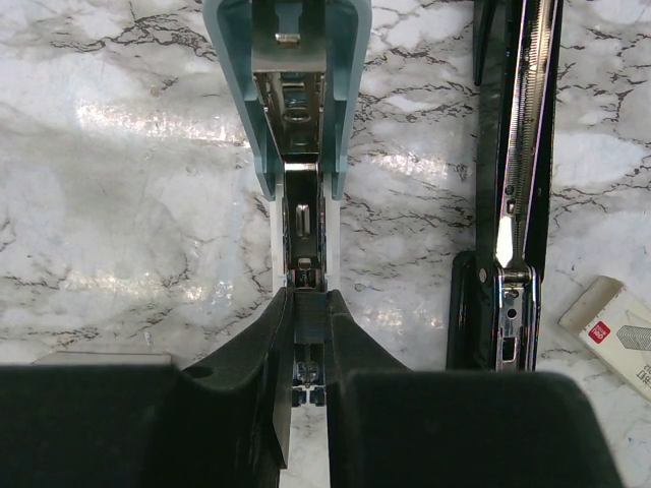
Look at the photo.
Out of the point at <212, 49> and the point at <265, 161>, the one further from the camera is the point at <212, 49>.
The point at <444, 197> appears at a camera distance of 18.0 cm.
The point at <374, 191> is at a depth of 17.8 cm.
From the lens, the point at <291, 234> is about 14.7 cm away.
